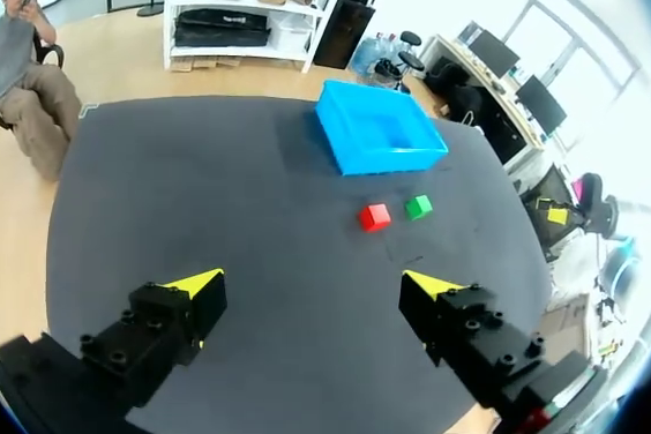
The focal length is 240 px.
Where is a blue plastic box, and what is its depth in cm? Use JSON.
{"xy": [379, 131], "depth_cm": 48.4}
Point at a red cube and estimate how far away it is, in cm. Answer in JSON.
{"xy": [374, 217], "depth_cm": 33.1}
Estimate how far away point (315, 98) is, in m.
1.692
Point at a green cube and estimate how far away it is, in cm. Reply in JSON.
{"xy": [420, 206], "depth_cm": 37.5}
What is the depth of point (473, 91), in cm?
185.0
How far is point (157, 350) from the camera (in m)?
0.046
